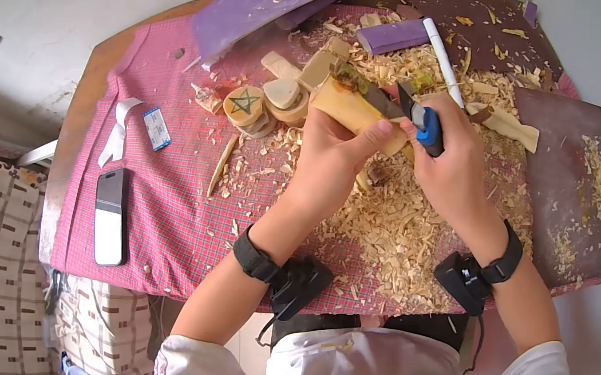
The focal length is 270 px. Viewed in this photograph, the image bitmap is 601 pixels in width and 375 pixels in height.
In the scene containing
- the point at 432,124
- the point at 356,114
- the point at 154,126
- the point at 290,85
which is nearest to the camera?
the point at 432,124

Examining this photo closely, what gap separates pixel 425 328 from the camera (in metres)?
0.394

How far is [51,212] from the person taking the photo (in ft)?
1.311

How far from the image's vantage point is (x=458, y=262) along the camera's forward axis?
0.230m

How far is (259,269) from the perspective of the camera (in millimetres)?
237

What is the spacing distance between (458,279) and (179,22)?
2.093ft

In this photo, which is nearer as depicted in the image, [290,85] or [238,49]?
[290,85]

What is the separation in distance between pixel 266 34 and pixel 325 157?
11.42 inches

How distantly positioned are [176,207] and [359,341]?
0.352m

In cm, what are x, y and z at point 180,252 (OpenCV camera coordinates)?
(-15.0, 7.8, 31.1)

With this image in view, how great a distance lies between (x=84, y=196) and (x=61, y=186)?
119 mm

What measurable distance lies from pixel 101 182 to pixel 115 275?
15.6 cm

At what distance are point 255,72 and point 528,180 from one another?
1.328 feet

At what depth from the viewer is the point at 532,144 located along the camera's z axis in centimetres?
25.4

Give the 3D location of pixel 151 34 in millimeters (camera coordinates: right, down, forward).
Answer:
(-319, -345, 465)

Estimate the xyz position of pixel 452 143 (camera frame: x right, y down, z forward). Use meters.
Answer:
(0.116, -0.036, 0.185)

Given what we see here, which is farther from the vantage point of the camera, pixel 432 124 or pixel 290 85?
pixel 290 85

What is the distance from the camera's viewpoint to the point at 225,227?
0.316 meters

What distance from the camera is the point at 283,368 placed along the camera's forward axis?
0.384 meters

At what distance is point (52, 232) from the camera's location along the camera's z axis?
38.6cm

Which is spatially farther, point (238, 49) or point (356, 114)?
point (238, 49)

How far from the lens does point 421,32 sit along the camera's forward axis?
1.051ft

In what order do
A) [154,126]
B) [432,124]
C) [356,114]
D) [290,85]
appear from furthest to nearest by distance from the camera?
[154,126] > [290,85] > [356,114] > [432,124]
